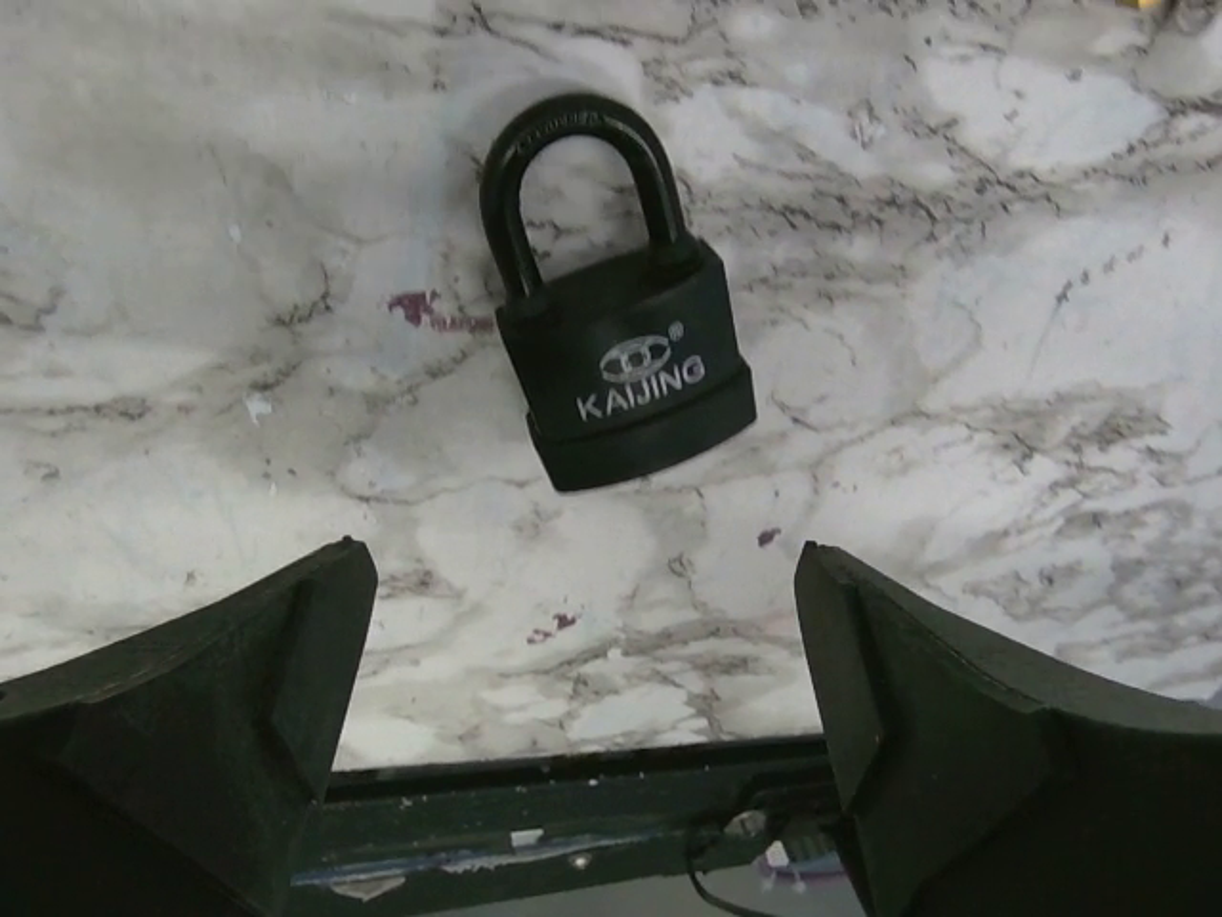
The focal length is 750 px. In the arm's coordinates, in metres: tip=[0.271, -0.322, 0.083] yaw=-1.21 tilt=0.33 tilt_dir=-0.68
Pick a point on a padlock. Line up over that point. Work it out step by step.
Padlock: at (634, 373)
Spot straight below the gripper: (536, 431)
Gap right in the image ≈ 0.023 m
Gap up in the image ≈ 0.015 m
Image right, in the arm's axes = (cos(yaw), sin(yaw)) = (cos(-1.21), sin(-1.21)) = (0.353, -0.936)
Image up, in the arm's axes = (-sin(yaw), cos(yaw)) = (0.936, 0.353)
Move = gap right × image right + gap up × image up = 0.023 × (0.353, -0.936) + 0.015 × (0.936, 0.353) = (0.022, -0.016) m
Goal = tip + move = (0.271, -0.322) + (0.022, -0.016) = (0.293, -0.338) m
Distance to move = √(0.022² + (-0.016)²) = 0.027 m
Lined up before the move (within 0.02 m)? 0.027 ≥ 0.02, so no
